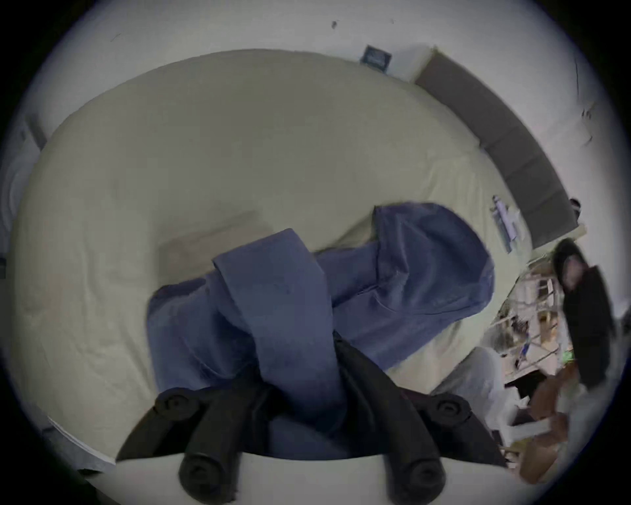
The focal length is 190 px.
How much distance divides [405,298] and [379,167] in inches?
7.25

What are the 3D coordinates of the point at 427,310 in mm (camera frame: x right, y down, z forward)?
(125, 64, 179)

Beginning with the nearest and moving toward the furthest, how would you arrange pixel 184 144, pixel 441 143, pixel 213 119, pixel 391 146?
pixel 184 144, pixel 213 119, pixel 391 146, pixel 441 143

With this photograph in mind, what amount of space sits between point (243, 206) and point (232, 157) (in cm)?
7.0

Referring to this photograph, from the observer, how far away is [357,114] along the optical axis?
289mm

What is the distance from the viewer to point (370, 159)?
0.245 m

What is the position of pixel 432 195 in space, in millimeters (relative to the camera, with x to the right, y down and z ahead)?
(199, -98, 268)

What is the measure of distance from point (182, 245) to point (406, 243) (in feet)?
0.738

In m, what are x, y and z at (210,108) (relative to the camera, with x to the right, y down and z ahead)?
(-0.164, -0.226, 0.201)

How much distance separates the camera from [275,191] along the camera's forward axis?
7.14 inches

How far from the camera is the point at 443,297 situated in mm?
181

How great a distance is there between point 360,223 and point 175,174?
215mm

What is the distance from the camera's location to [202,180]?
162 millimetres

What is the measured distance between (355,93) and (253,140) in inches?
13.00

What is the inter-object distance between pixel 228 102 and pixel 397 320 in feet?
1.271

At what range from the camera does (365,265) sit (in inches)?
7.09

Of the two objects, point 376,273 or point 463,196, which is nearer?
point 376,273

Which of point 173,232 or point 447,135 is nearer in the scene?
point 173,232

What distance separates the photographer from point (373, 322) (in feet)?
0.546

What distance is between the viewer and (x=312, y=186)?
19.7 centimetres

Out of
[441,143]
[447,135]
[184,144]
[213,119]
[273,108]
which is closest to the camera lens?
[184,144]

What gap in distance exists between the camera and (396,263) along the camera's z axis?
18.4 centimetres
